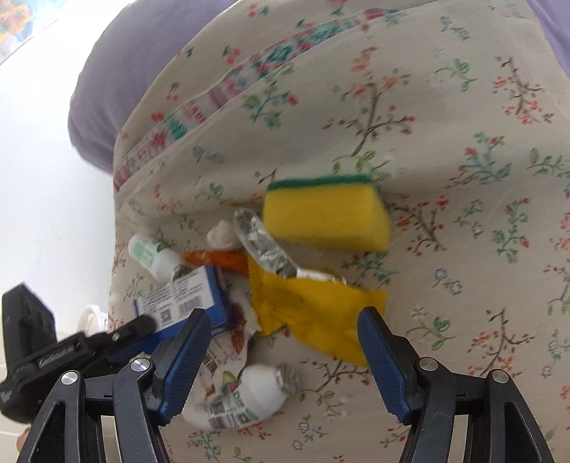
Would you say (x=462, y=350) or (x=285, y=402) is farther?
(x=285, y=402)

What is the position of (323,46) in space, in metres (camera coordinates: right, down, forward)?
(0.025, -0.122, 0.105)

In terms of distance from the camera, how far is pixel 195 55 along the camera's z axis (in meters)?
0.117

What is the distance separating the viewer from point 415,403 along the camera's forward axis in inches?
1.96

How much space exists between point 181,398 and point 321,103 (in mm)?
177

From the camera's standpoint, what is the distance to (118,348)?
0.463 feet

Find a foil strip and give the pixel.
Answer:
[270, 249]

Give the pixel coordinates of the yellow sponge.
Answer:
(328, 217)

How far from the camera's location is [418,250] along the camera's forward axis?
6.18 inches

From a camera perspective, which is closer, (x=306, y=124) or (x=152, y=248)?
(x=306, y=124)

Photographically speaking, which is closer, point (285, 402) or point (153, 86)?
point (153, 86)

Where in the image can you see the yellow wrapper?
(314, 306)

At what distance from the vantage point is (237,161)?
0.171 metres

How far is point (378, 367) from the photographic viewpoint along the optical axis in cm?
7.7

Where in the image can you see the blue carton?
[181, 299]

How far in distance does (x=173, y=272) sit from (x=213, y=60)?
0.202 m

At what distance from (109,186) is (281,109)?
35.82 inches

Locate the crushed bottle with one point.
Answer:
(242, 395)

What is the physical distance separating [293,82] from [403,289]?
0.168m

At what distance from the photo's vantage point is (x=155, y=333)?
0.575 ft

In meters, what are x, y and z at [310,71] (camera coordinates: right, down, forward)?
(0.017, -0.107, 0.118)

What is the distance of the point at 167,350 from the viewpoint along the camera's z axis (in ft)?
0.242
